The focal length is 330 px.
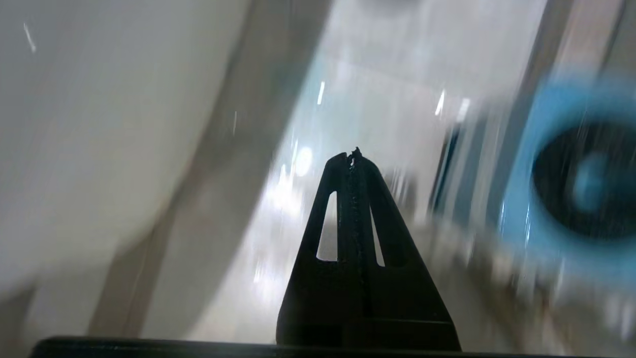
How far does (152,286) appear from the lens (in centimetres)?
35.3

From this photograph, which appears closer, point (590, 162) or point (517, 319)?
point (590, 162)

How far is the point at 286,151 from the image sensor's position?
0.34m

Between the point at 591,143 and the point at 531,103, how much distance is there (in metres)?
0.04

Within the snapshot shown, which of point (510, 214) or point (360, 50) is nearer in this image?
point (510, 214)

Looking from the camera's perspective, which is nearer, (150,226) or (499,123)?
(499,123)

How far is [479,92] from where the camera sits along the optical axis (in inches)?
13.24

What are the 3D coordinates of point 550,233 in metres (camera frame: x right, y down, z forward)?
(0.127, 0.030, 0.178)

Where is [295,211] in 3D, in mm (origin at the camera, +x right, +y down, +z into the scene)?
(-23, 34, 342)

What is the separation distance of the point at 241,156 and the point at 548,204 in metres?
0.27

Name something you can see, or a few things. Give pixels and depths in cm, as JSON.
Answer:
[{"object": "blue holder", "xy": [576, 175], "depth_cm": 18.1}]

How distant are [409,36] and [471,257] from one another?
0.23 metres

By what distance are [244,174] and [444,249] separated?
219mm

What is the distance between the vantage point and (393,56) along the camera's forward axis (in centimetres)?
33.7

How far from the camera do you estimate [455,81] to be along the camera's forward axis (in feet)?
1.10

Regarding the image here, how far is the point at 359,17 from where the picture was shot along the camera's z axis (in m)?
0.34

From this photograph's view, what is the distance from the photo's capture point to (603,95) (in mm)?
176

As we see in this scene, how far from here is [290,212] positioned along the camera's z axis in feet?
1.12
